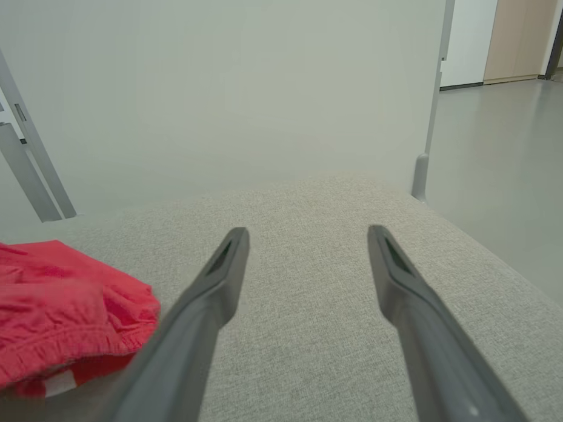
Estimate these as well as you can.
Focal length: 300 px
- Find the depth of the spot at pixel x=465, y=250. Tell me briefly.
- The depth of the spot at pixel x=465, y=250 is 31.1 cm.
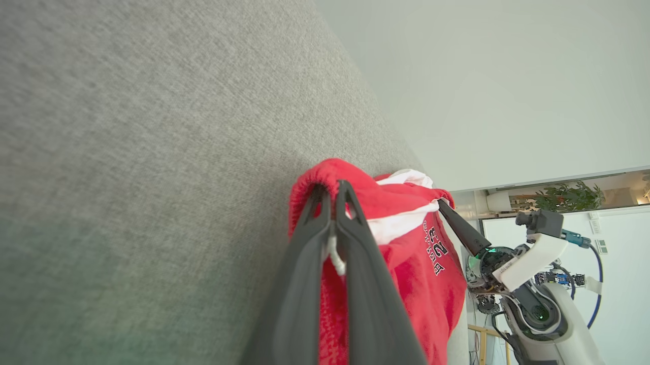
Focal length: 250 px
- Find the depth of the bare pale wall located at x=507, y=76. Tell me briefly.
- The depth of the bare pale wall located at x=507, y=76 is 55.1 cm.
